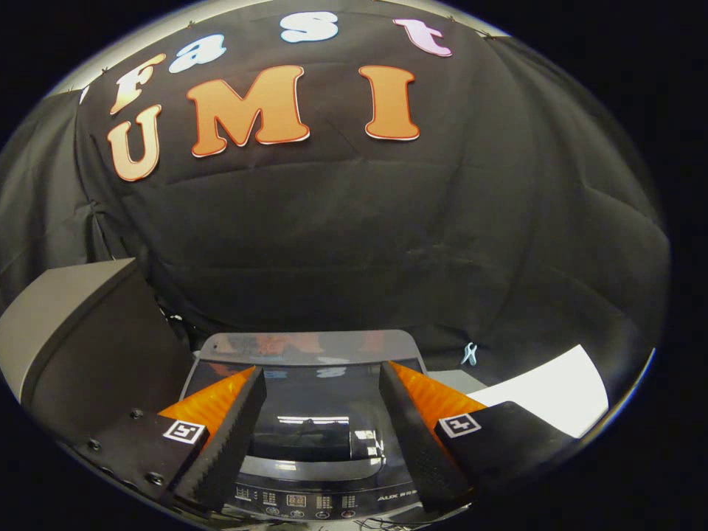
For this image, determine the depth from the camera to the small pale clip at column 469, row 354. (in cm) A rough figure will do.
Roughly 118 centimeters
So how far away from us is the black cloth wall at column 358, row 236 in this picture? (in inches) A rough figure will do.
Roughly 31 inches
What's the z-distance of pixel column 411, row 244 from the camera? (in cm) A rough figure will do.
Roughly 83 centimeters
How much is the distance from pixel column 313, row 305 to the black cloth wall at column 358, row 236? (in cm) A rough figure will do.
Roughly 37 centimeters
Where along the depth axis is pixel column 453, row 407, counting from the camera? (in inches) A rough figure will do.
Roughly 3 inches
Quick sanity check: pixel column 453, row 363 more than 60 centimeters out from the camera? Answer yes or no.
Yes
